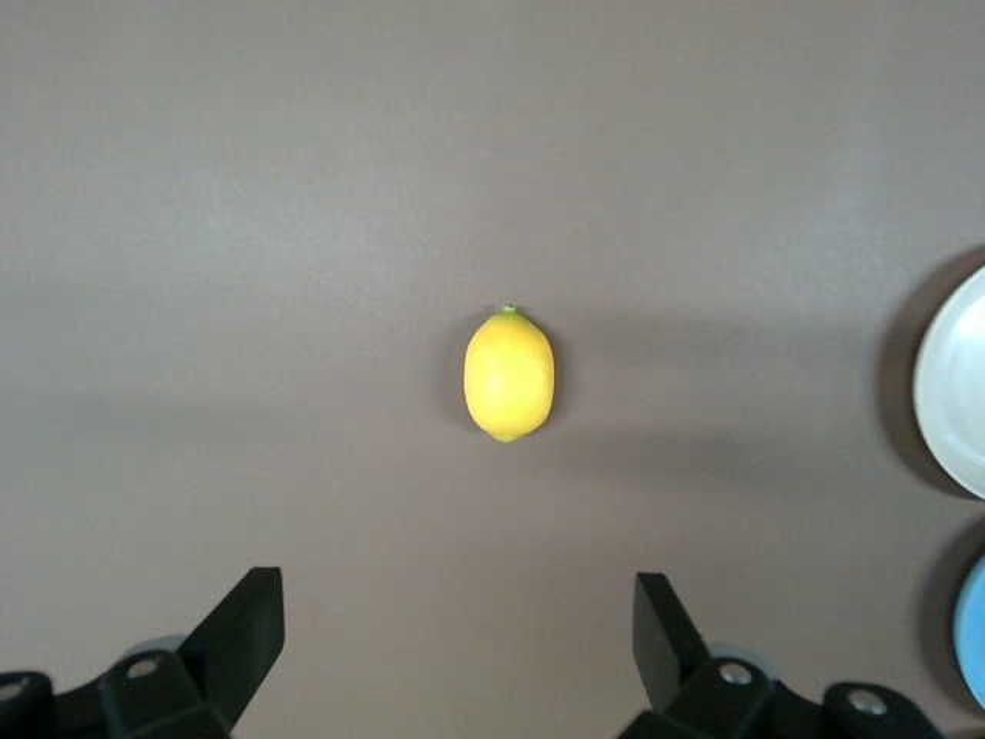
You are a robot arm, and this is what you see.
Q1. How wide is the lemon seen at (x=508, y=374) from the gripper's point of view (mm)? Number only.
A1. 61

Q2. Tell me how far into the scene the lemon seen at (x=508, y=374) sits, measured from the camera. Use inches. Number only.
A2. 15.4

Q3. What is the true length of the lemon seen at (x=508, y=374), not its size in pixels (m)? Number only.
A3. 0.095

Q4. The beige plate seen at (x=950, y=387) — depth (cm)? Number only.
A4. 43.2

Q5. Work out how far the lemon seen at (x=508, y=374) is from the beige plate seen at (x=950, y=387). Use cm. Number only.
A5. 32.6

